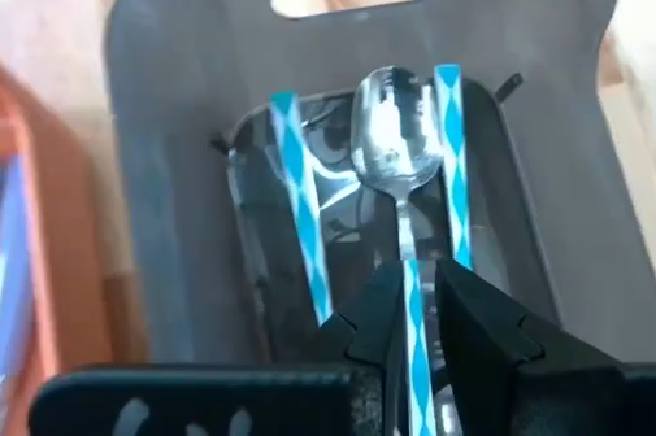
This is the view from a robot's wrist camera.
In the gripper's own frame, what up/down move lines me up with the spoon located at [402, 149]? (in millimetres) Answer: 23 millimeters up
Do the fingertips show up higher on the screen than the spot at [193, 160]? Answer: no
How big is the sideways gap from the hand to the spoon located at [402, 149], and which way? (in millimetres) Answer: 4 millimeters left
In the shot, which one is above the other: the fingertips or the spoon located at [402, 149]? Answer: the spoon located at [402, 149]
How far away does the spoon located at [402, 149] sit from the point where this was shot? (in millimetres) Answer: approximately 152 millimeters
